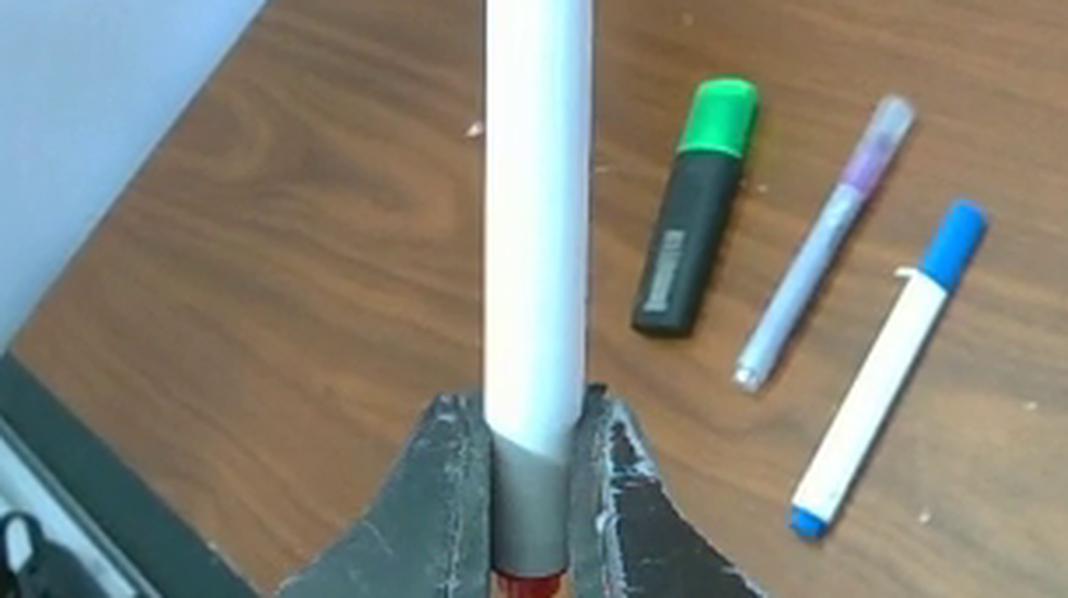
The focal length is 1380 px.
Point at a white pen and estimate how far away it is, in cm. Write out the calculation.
Location: (880, 145)
Opposite edges: (745, 385), (902, 104)
Span in the image = sqrt((902 - 745)^2 + (385 - 104)^2) = 322 px
Physical span ≈ 11.7 cm
Depth = focal length * physical span / span in the image = 1380 * 11.7 / 322 = 50.1 cm
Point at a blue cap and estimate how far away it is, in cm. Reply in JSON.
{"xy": [957, 239], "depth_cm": 45.3}
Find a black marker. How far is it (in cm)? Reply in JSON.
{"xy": [709, 162], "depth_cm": 51.8}
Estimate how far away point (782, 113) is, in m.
0.533
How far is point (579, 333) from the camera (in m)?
0.131
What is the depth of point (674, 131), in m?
0.560
